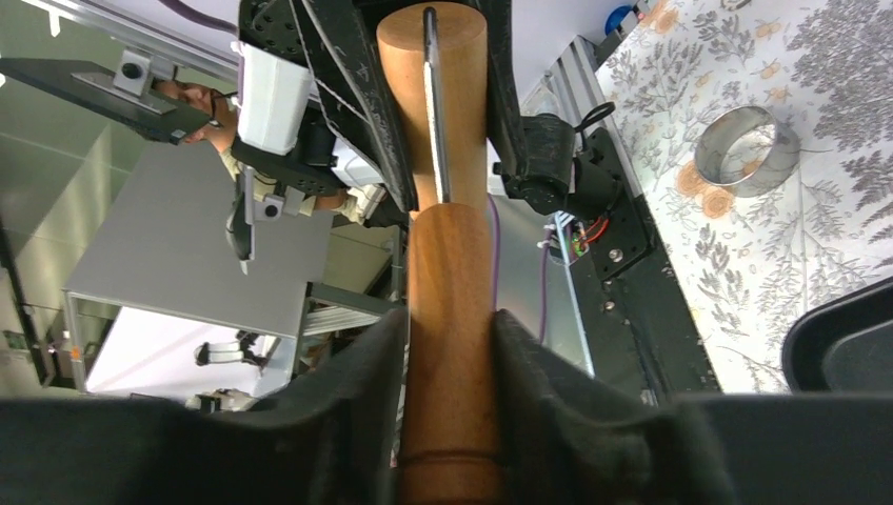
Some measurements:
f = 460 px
the rolling pin distance from fingertips (m) ... 0.06
fingertips to the black tray at [838, 342] (m) ... 0.30
